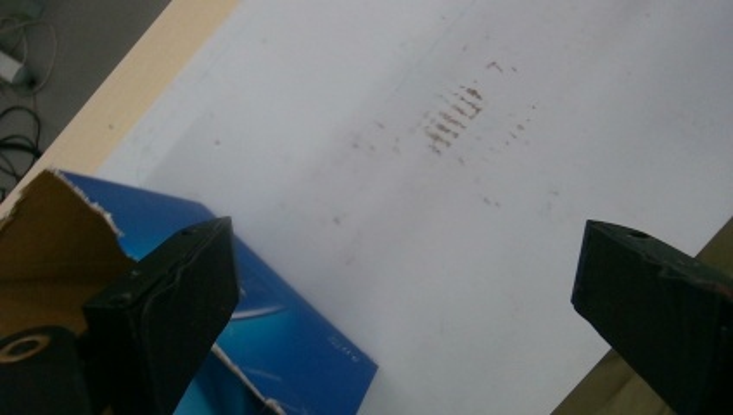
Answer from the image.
- the surface at [695, 218] z-depth (cm): 31.9
- distance camera to the surface at [54, 19] (cm): 159.3
- closer to viewer the surface at [28, 118] vs the box at pixel [286, 338]: box at pixel [286, 338]
- range to the surface at [690, 201] (cm): 32.1
